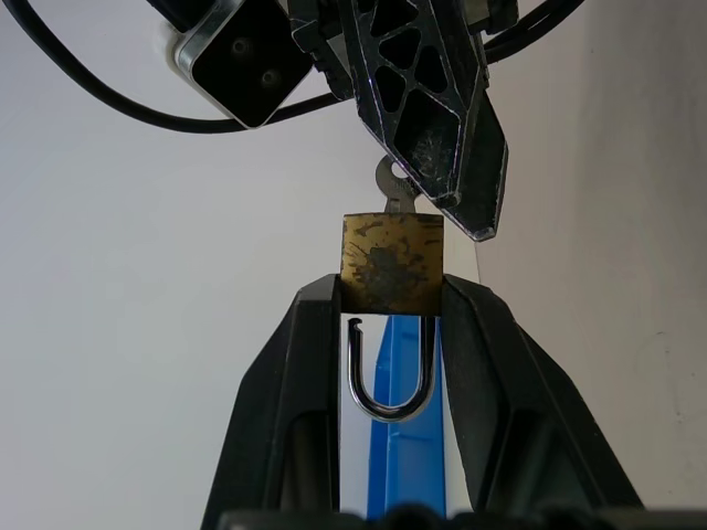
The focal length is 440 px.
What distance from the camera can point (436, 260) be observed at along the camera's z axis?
100mm

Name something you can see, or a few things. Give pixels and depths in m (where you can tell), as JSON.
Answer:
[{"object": "brass padlock", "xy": [390, 261], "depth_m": 0.100}, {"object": "silver shackle", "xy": [388, 381]}]

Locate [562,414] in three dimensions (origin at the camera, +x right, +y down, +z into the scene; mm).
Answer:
(31, 22, 64)

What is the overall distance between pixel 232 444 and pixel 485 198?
7.4cm

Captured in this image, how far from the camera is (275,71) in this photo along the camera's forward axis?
0.164 meters

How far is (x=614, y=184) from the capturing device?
0.192 m

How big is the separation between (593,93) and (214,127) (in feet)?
0.612

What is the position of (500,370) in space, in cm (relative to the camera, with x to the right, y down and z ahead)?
(2.3, 1.6, 6.7)

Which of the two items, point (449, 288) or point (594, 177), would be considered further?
point (594, 177)

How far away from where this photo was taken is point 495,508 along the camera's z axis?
0.231 ft

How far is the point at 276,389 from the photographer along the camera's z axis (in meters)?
0.066

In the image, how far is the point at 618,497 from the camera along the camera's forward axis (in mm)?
62

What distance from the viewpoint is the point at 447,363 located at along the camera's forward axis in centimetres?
9.6

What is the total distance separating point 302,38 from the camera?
12.5 centimetres

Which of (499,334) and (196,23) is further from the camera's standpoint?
(196,23)

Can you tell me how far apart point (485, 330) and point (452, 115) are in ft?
0.140

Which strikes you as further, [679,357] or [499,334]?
[679,357]

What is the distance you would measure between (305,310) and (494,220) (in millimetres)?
51
